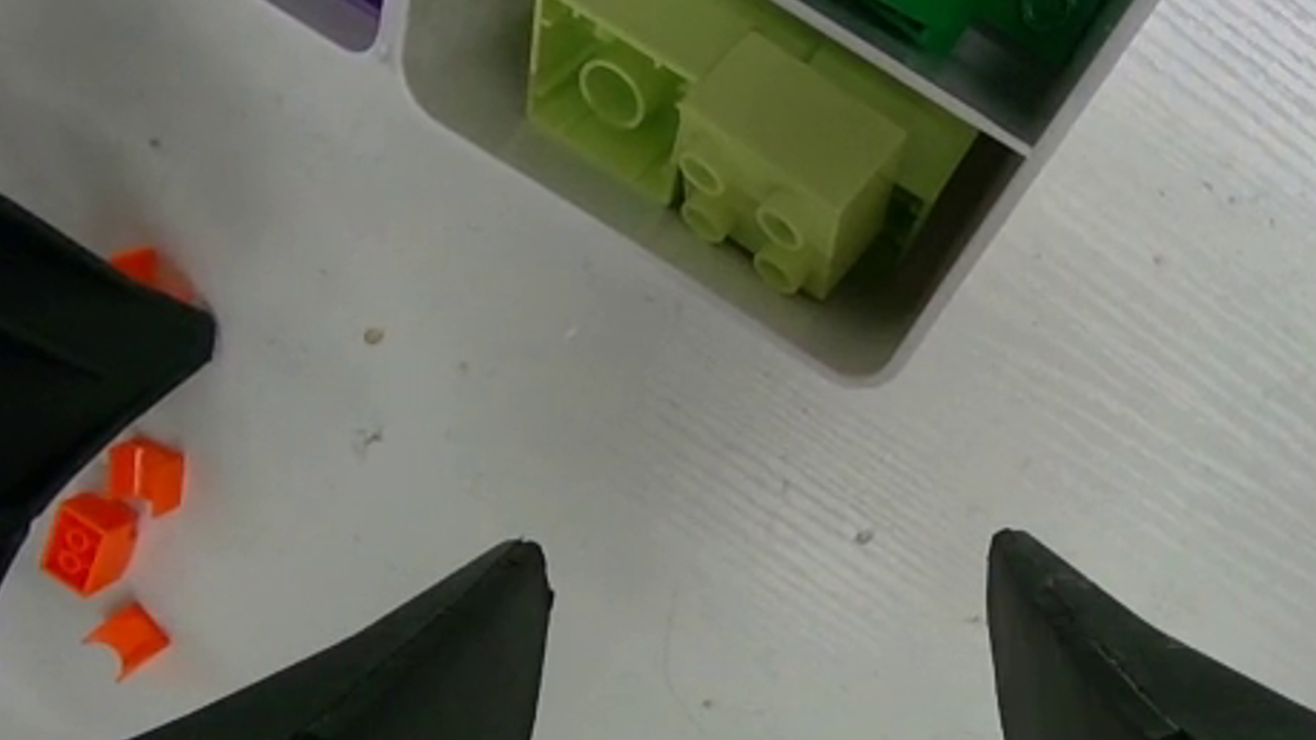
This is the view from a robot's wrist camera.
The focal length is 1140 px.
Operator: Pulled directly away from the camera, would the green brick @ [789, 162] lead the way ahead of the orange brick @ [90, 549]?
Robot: No
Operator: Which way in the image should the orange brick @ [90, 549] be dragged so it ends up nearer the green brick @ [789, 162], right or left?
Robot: Right
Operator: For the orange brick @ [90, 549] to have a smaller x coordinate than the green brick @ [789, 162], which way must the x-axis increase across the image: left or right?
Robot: Right
